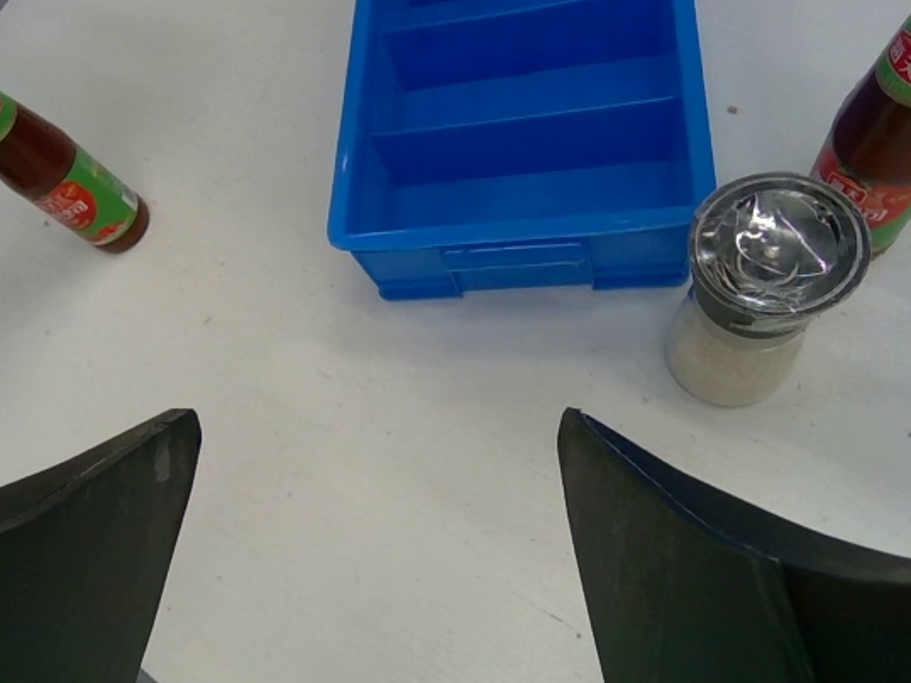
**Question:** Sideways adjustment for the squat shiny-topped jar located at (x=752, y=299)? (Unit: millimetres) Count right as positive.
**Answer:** 136

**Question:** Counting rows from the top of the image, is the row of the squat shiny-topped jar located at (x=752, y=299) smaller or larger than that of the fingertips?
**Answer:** smaller

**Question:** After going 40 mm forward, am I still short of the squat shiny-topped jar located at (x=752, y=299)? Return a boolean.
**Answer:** true

